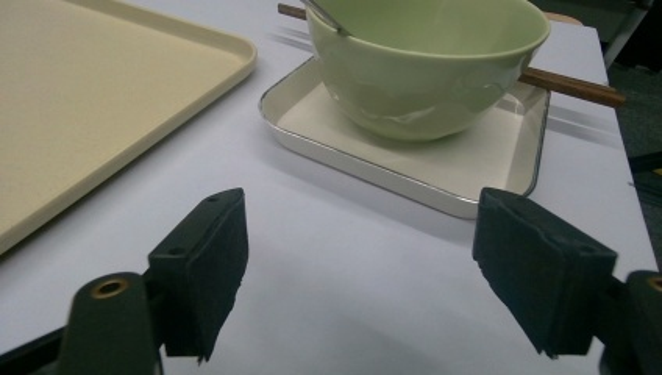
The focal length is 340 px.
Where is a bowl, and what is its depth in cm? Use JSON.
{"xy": [433, 57], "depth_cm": 13.3}
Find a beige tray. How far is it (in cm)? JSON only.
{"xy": [113, 69], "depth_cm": 24.1}
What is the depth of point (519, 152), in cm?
19.4
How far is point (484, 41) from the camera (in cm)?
20.8
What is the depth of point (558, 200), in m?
0.178
